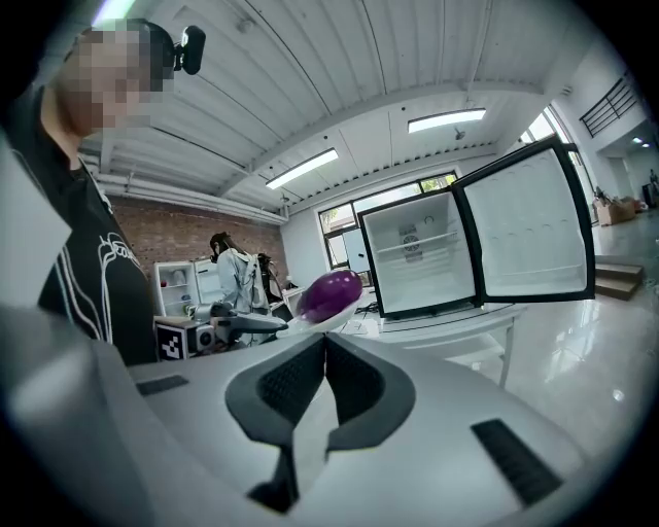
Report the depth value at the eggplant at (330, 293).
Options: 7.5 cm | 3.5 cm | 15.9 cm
15.9 cm
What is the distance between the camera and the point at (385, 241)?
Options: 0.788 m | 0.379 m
0.788 m
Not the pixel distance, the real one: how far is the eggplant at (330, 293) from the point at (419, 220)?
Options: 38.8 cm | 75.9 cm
75.9 cm
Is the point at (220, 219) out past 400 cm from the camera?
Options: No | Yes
No
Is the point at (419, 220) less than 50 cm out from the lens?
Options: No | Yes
No
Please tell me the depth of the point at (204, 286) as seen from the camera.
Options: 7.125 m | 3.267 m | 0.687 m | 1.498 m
1.498 m
